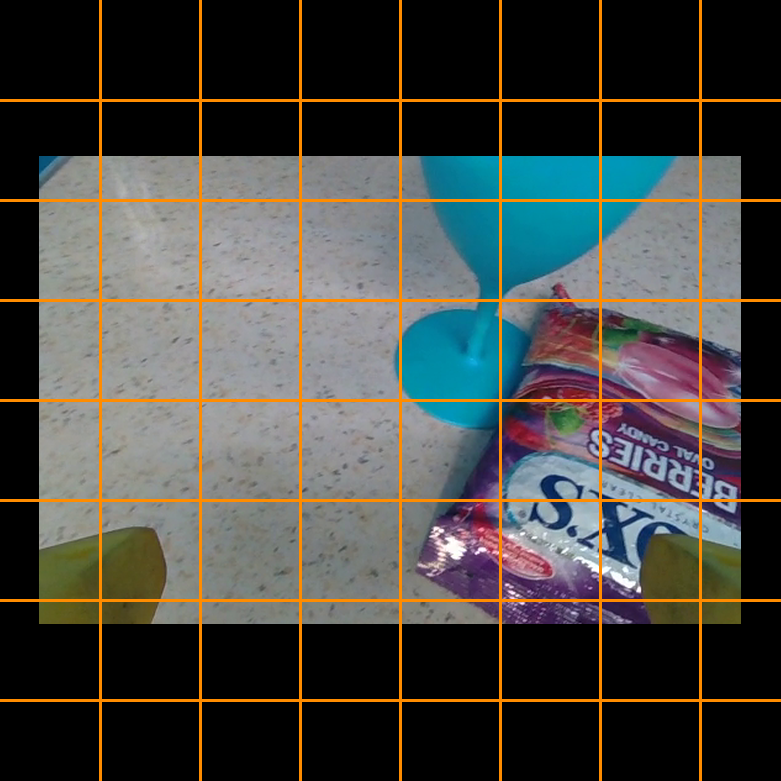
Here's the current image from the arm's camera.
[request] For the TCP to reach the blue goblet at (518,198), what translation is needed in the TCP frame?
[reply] 3.1 cm right, 5.8 cm up and 7.0 cm forward.
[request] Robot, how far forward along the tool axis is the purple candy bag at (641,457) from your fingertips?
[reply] Still 7.7 cm.
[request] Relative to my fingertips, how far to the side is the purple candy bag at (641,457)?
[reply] About 8.8 cm right.
